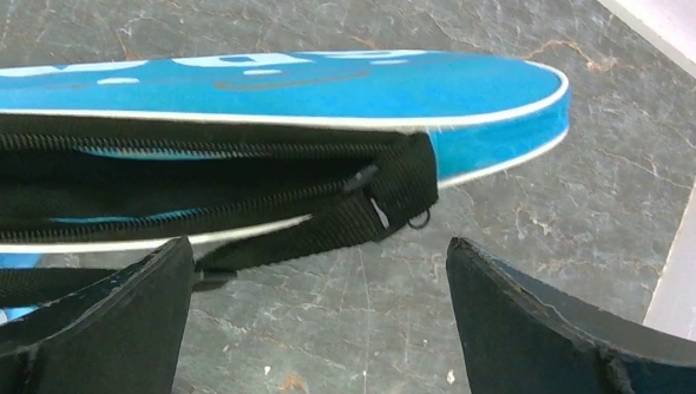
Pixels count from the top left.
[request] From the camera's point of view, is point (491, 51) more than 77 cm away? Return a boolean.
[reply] false
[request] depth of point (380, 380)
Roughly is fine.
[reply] approx. 38 cm
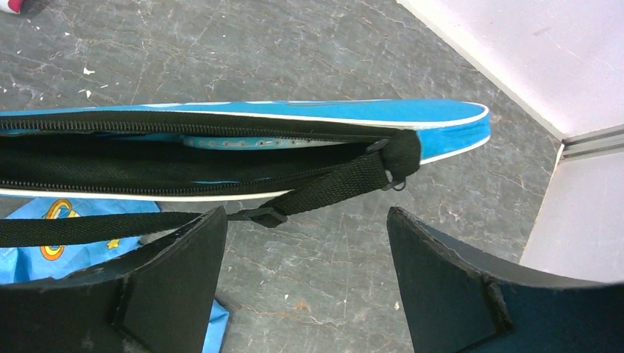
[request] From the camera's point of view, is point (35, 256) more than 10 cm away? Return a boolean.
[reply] true
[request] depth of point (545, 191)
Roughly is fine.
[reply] approx. 50 cm
